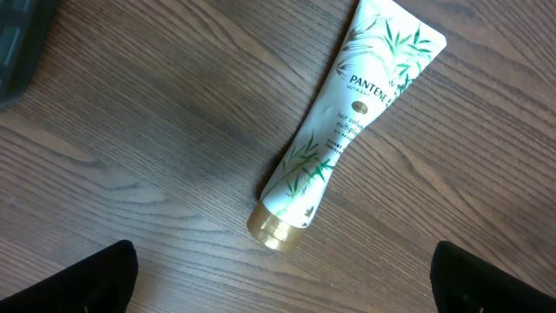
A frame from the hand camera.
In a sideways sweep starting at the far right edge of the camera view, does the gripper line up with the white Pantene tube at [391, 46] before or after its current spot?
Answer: Before
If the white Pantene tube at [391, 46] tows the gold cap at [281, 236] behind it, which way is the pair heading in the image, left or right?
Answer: Right
